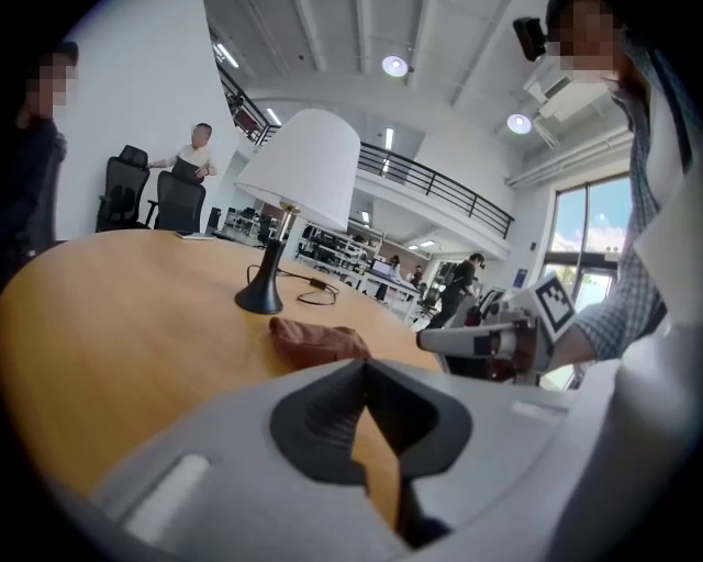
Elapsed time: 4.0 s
1. Give me the range from the camera to pixel <235, 348>.
17.1 centimeters
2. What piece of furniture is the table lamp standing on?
A wooden table
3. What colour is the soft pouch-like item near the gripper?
It is reddish brown.
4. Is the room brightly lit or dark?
The room is brightly lit, with daylight from a window and ceiling lights on.
5. Pixel <268, 287> and the lamp at pixel <299, 170>: which is further from the camera?
pixel <268, 287>
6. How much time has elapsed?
4.0 s
